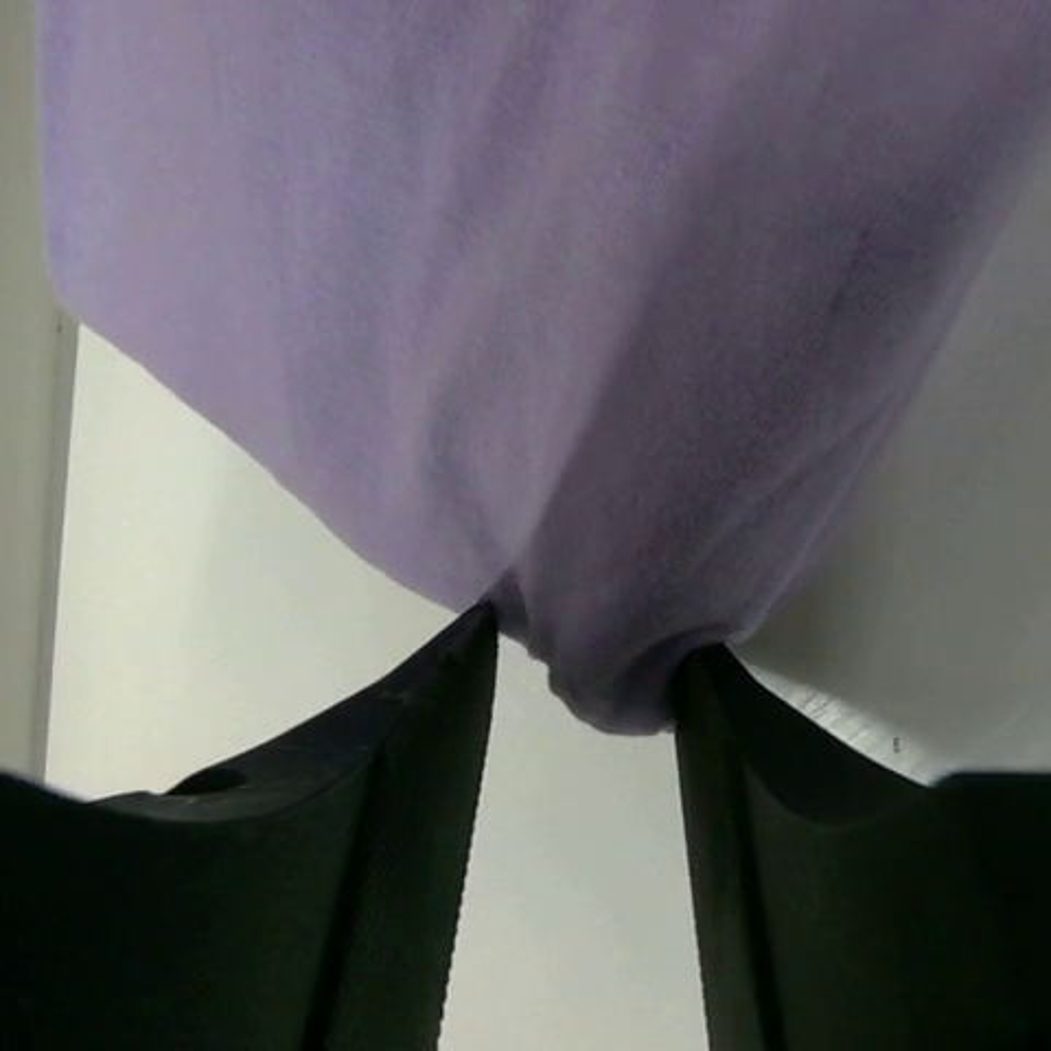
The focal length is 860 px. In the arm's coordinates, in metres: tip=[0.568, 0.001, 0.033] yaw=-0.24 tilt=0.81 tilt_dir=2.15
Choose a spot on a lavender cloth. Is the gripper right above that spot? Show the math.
Lavender cloth: at (552, 285)
Spot straight below the gripper: (581, 629)
Offset right in the picture ≈ -0.003 m
Offset up in the picture ≈ 0.058 m
Picture right, in the arm's axes = (cos(yaw), sin(yaw)) = (cos(-0.24), sin(-0.24)) = (0.971, -0.238)
Picture up, in the arm's axes = (-sin(yaw), cos(yaw)) = (0.238, 0.971)
Move = offset right × picture right + offset up × picture up = -0.003 × (0.971, -0.238) + 0.058 × (0.238, 0.971) = (0.011, 0.057) m
Goal = tip + move = (0.568, 0.001) + (0.011, 0.057) = (0.579, 0.058) m
Length of the move = √(0.011² + 0.057²) = 0.058 m
Lined up (within 0.02 m)? 0.058 ≥ 0.02, so no
